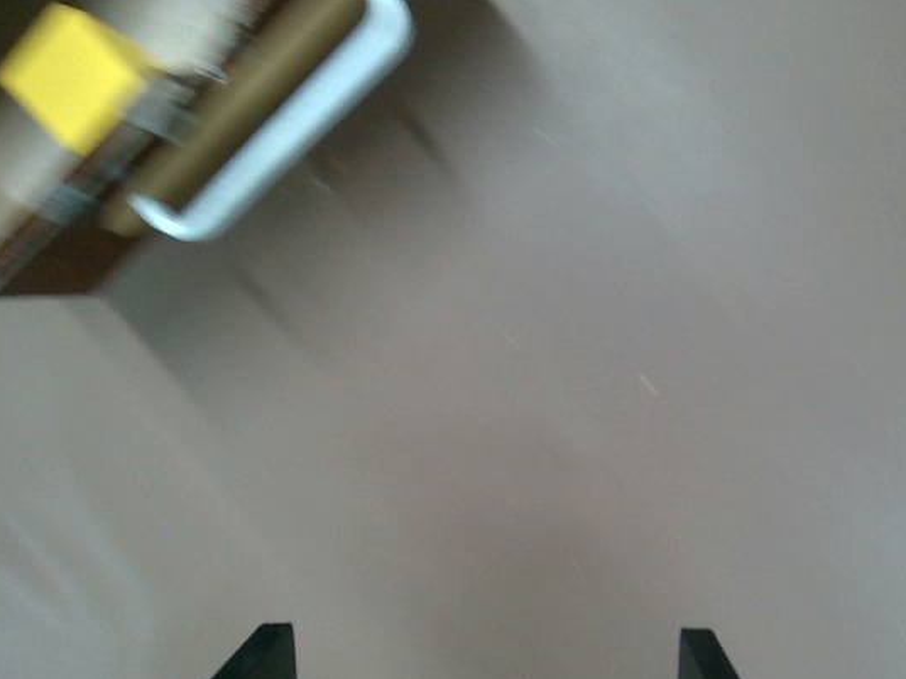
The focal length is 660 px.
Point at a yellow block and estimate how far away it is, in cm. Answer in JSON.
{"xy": [76, 73], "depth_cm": 30.5}
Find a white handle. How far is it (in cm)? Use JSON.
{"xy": [376, 44], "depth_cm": 33.0}
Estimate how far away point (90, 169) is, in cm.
32.8
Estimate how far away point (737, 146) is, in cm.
44.6
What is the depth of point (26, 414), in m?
0.525
